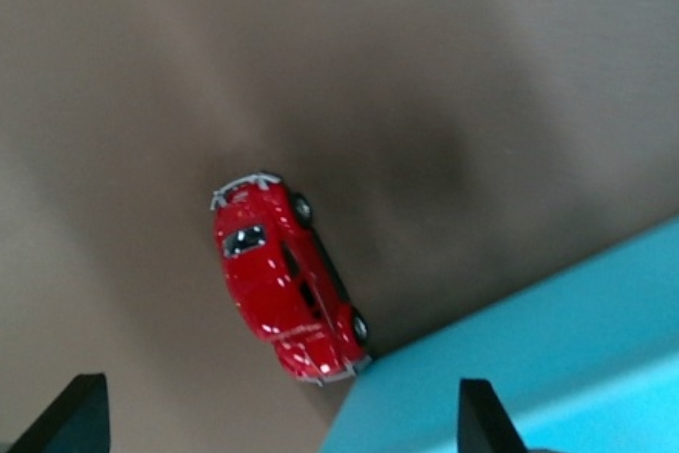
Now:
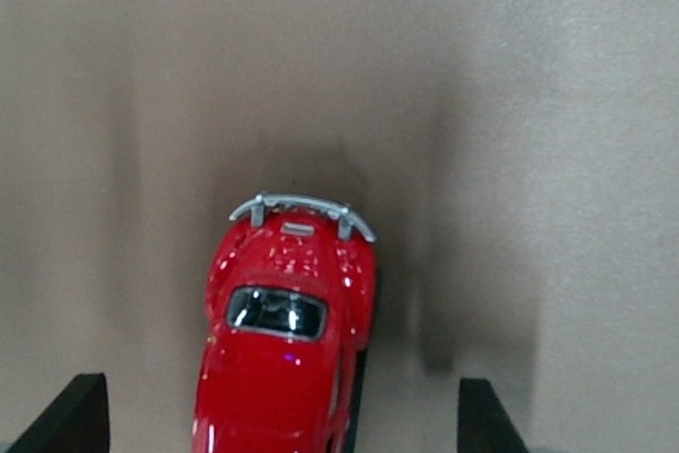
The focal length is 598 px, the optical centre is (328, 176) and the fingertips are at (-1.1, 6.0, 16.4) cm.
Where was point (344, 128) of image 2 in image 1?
[238, 135]
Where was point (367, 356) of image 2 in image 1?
[321, 233]
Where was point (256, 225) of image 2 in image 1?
[223, 205]
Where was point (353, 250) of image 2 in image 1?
[268, 191]
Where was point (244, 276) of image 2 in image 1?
[226, 231]
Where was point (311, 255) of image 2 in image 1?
[249, 204]
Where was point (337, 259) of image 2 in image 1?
[262, 200]
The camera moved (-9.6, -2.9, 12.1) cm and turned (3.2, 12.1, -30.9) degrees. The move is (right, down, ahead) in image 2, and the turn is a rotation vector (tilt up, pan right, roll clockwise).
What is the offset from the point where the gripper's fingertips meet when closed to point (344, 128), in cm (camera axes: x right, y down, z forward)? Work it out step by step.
Match in image 1: (238, 135)
Lens distortion: small
Without the rotation = (238, 135) rotated by (-3.2, -12.1, 30.9) degrees = (137, 89)
Parallax in x = 137 − 344 = -207 px
Pixels from centre = 137 − 328 = -191 px
Depth = (focal length × move right − pixels from centre × move ahead) ÷ parallax = (598 × (-9.6) − (-191) × 12.1) ÷ (-207) = (-5740.8 − (-2311.1)) ÷ (-207) = -3429.7 ÷ (-207) = 16.6 cm
Right of the camera = (x − centre x) × depth ÷ focal length = (344 − 328) × 16.6 ÷ 598 = 0.4 cm
Down from the camera = (y − centre y) × depth ÷ focal length = (128 − 176) × 16.6 ÷ 598 = -1.3 cm
Offset = (right, down, depth) − fingertips = (0.4, -1.3, 16.6) − (-1.1, 6.0, 16.4) = (1.5, -7.3, 0.2) cm
Would closing now pinch that exact spot? no
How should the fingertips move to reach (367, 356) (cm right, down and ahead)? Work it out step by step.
Match in image 1: (321, 233)
Lens distortion: small
Without the rotation = (321, 233) rotated by (-3.2, -12.1, 30.9) degrees = (159, 221)
Parallax in x = 159 − 367 = -208 px
Pixels from centre = 159 − 328 = -169 px
Depth = (focal length × move right − pixels from centre × move ahead) ÷ parallax = (598 × (-9.6) − (-169) × 12.1) ÷ (-208) = (-5740.8 − (-2044.9)) ÷ (-208) = -3695.9 ÷ (-208) = 17.8 cm
Right of the camera = (x − centre x) × depth ÷ focal length = (367 − 328) × 17.8 ÷ 598 = 1.2 cm
Down from the camera = (y − centre y) × depth ÷ focal length = (356 − 176) × 17.8 ÷ 598 = 5.4 cm
Offset = (right, down, depth) − fingertips = (1.2, 5.4, 17.8) − (-1.1, 6.0, 16.4) = (2.3, -0.6, 1.4) cm
Would closing now pinch that exact spot? maybe
